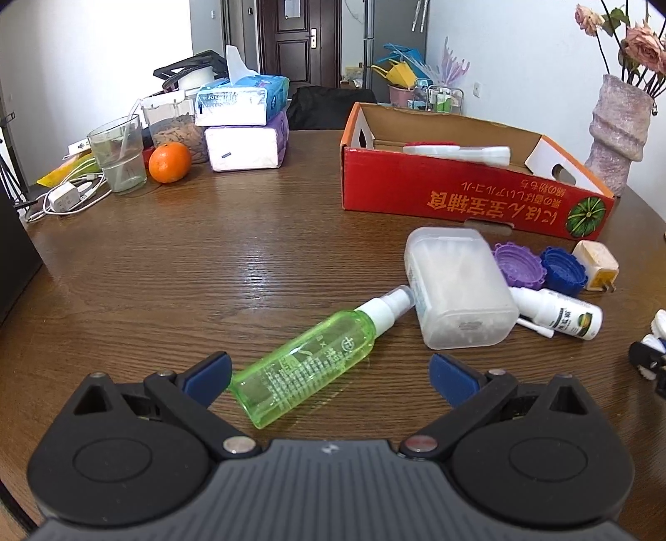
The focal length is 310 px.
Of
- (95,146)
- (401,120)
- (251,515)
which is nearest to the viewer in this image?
(251,515)

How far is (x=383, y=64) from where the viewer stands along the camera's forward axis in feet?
7.066

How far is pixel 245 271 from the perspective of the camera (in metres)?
0.249

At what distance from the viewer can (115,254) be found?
0.884ft

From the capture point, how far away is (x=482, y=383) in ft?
0.303

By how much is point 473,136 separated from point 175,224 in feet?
1.480

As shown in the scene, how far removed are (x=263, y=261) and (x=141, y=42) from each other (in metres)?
2.808

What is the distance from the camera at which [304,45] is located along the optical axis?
343.1cm

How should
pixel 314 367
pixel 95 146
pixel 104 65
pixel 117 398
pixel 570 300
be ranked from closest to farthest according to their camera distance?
1. pixel 117 398
2. pixel 314 367
3. pixel 570 300
4. pixel 95 146
5. pixel 104 65

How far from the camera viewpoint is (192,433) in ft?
0.206

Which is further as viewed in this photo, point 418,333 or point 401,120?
point 401,120

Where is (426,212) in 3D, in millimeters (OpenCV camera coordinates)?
(96, -66, 301)

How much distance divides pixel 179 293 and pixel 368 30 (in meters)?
2.906

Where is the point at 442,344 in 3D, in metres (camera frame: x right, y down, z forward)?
(0.070, 0.042, 0.186)

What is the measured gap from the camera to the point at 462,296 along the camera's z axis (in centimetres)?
17.9

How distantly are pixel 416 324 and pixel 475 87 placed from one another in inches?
73.64

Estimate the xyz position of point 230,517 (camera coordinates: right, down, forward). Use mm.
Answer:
(-16, 39, 38)

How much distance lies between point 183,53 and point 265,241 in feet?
8.476

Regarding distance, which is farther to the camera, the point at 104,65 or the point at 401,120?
the point at 104,65

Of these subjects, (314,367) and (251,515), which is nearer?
(251,515)

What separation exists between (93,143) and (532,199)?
546mm

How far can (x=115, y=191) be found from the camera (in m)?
0.366

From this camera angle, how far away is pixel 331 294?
0.231 metres
